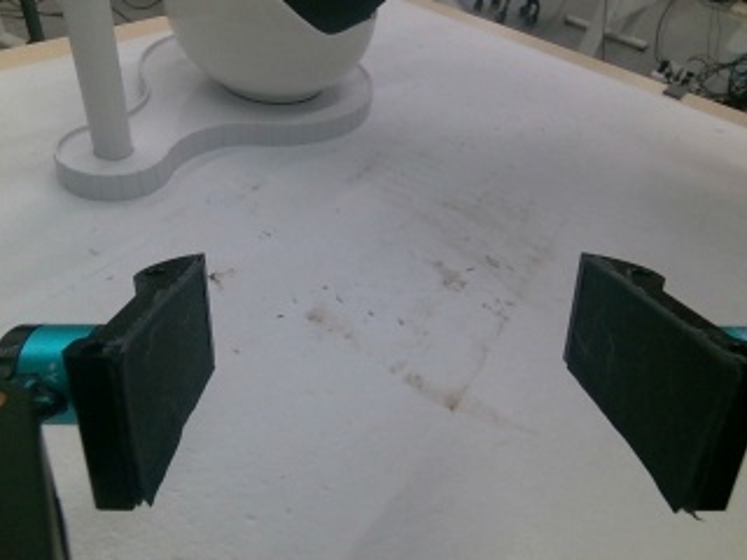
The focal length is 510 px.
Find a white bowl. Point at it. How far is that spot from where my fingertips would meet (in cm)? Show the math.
Where the fingertips would meet: at (391, 308), depth ≈ 11.2 cm
White bowl: at (248, 40), depth ≈ 28.8 cm
Ahead = object depth - fingertip depth = 28.8 - 11.2 = 17.6 cm
Right of the fingertips ≈ -6.5 cm
Down from the fingertips ≈ -14.3 cm
Total distance = sqrt(ahead^2 + right^2 + down^2) = sqrt(17.6^2 + (-6.5)^2 + (-14.3)^2) = 23.6 cm
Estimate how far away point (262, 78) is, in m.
0.309
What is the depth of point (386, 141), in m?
0.357
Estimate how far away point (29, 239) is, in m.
0.230
